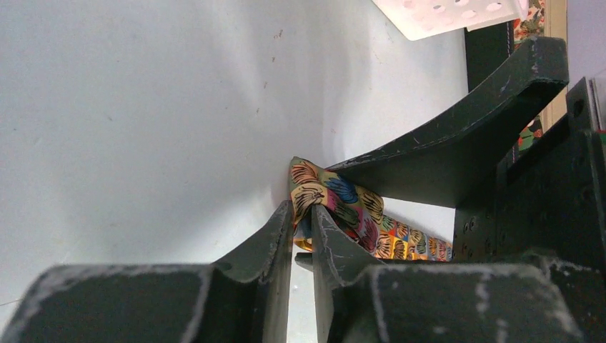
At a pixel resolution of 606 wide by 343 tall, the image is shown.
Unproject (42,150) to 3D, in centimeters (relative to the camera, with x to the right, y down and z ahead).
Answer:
(-8.3, -0.7, 9.6)

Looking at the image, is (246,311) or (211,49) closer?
(246,311)

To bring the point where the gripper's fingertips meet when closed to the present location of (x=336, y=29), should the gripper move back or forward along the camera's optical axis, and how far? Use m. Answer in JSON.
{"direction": "forward", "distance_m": 0.049}

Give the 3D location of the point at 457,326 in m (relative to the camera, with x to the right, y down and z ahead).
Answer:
(0.015, 0.015, 0.030)

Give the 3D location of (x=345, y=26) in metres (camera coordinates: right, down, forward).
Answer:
(0.027, -0.098, 0.204)

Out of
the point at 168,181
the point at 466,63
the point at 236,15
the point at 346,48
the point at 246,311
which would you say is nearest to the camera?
the point at 246,311

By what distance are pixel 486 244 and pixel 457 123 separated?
0.174 feet

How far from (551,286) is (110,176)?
0.124m

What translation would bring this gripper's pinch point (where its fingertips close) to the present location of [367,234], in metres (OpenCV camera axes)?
(0.036, 0.016, 0.015)

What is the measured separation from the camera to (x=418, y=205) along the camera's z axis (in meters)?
0.281

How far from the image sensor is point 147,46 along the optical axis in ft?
0.386

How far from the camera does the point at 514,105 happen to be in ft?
0.333

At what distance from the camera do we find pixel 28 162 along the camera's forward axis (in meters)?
0.094

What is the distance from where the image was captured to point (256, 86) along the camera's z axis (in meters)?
0.154

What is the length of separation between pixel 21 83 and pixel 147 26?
47 millimetres

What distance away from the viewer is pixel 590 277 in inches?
2.76

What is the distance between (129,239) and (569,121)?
0.159 metres

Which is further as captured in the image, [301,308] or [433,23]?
[433,23]

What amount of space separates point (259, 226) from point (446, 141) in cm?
9.6

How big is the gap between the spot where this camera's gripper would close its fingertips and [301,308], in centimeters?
6.7

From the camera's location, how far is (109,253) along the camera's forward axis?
109mm

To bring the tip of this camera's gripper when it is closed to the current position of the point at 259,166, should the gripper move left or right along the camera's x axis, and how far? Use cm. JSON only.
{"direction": "left", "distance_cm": 2.0}

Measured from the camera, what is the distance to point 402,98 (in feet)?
0.854

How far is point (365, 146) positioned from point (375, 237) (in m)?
0.074

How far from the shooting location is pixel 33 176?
0.095 m

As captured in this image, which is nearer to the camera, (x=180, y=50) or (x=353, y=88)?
(x=180, y=50)

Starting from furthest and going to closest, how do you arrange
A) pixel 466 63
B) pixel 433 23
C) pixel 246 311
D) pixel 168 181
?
pixel 466 63, pixel 433 23, pixel 168 181, pixel 246 311
